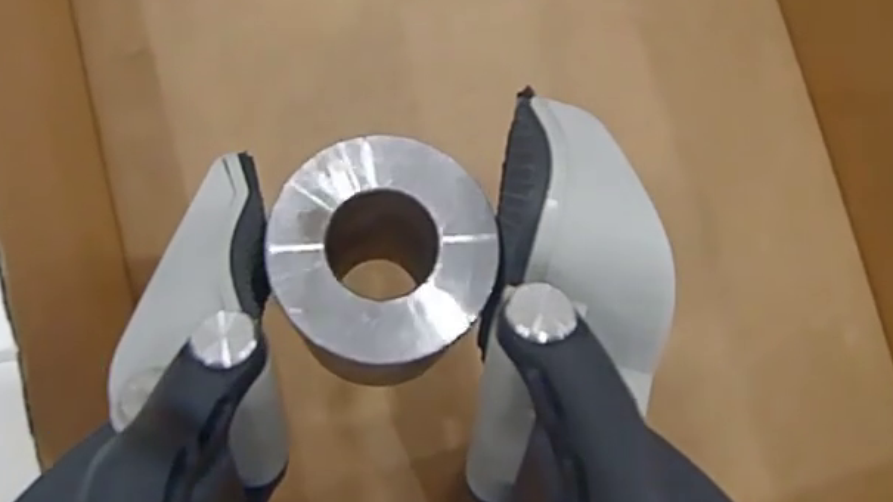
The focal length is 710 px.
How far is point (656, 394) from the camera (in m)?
0.191
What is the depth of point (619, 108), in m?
0.201
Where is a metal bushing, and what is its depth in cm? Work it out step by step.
Pixel: (304, 257)
Endpoints: (307, 161), (457, 341)
Span in the image = √((457 − 307)² + (341 − 161)²) = 234 px
Real span ≈ 3.7 cm
Distance from the camera = focal length × real span / span in the image = 710 × 3.7 / 234 = 11.2 cm
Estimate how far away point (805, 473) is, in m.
0.190
